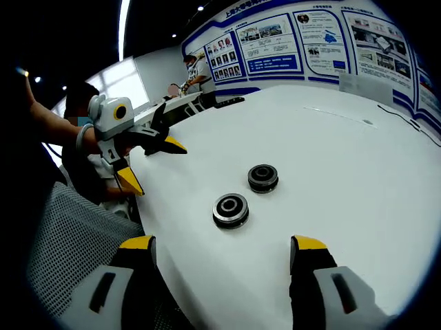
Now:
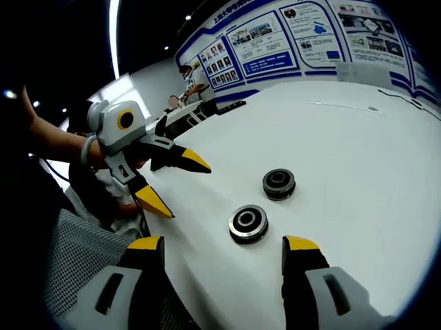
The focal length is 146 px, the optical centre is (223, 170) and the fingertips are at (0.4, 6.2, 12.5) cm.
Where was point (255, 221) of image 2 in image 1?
[236, 208]
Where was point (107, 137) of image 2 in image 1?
[103, 125]
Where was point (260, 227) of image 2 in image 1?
[240, 214]
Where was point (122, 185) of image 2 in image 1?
[109, 165]
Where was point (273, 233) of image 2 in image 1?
[254, 221]
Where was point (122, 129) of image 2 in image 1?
[117, 119]
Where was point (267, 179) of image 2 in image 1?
[252, 172]
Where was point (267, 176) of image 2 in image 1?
[253, 170]
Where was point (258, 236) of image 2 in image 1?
[238, 222]
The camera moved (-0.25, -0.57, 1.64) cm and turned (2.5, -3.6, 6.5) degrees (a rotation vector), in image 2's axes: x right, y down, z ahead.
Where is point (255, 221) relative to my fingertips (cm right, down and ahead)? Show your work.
Same point in image 1: (236, 208)
Lens distortion: small
Without the rotation = (236, 208) rotated by (-2.5, 3.6, -6.5) degrees = (250, 213)
Shift in y = 213 - 221 = -8 px, too small to triangulate
Depth by eye ~ 14.0 cm
Right of the camera ~ 3.3 cm
Down from the camera ~ 5.3 cm
Offset = (right, down, depth) - fingertips = (3.3, 5.3, 14.0) - (0.4, 6.2, 12.5) = (2.9, -0.9, 1.5) cm
Is that point where the fingertips would close? maybe
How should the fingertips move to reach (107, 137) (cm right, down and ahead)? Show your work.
Same point in image 1: (103, 125)
Lens distortion: too large to triangulate
Depth by eye ~ 14.2 cm
Right of the camera ~ -15.1 cm
Down from the camera ~ -4.2 cm
Offset = (right, down, depth) - fingertips = (-15.1, -4.2, 14.2) - (0.4, 6.2, 12.5) = (-15.5, -10.4, 1.7) cm
Is that point where the fingertips would close? no
